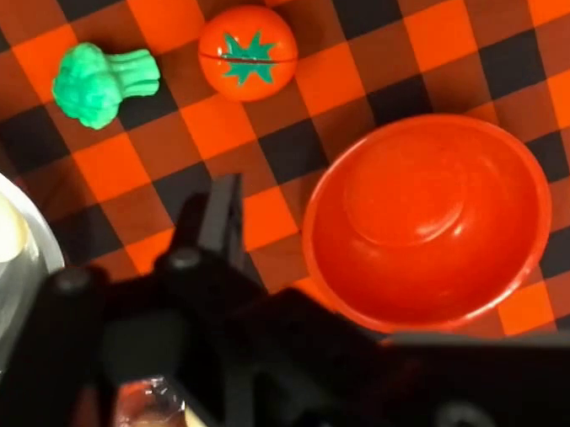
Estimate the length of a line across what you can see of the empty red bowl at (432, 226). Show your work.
True size ≈ 15.9 cm
Opposite edges: (303, 223), (550, 223)
Size in the image = 550 - 303 = 247 px
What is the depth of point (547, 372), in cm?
9.1
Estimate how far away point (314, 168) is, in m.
0.438
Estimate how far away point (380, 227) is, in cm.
45.5
